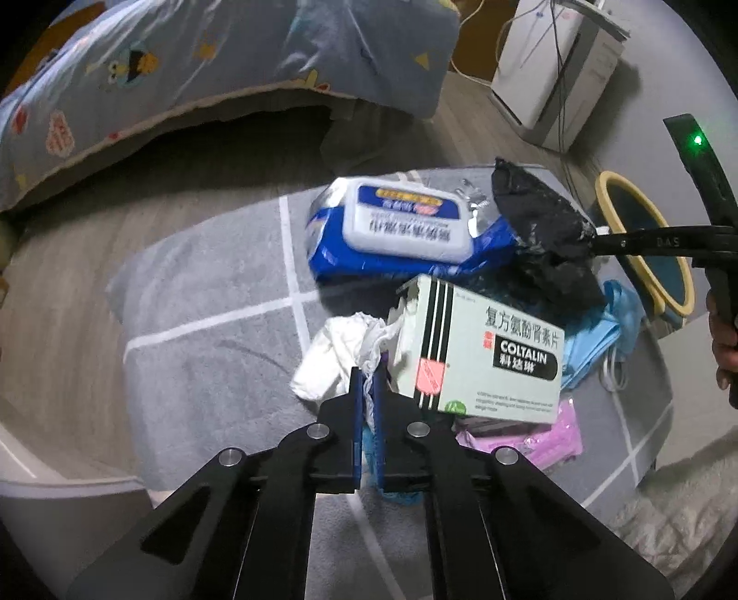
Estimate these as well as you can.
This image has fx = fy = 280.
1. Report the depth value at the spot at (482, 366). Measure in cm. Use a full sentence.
The distance from the camera to the spot at (482, 366) is 14.7 cm.
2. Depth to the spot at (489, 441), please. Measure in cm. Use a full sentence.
Relative to the camera, the spot at (489, 441) sits at a depth of 15.3 cm.
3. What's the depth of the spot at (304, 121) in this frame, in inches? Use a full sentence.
From the viewpoint of this photo, the spot at (304, 121) is 26.3 in away.
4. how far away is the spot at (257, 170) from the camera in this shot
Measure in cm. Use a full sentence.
The spot at (257, 170) lies at roughly 56.9 cm from the camera.
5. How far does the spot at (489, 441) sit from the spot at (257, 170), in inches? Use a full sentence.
Going straight from the spot at (257, 170) to the spot at (489, 441) covers 26.2 in.
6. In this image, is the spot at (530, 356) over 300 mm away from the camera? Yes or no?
no
